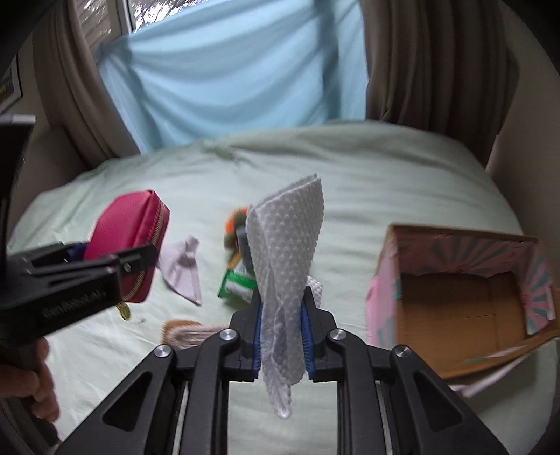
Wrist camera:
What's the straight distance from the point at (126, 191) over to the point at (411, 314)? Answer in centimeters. 82.4 cm
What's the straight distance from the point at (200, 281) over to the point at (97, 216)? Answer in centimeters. 56.4 cm
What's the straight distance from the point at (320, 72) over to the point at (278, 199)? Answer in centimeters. 84.1 cm
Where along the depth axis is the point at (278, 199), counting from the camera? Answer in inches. 3.7 in
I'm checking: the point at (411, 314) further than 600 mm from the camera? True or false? false
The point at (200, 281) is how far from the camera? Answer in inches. 13.2 in
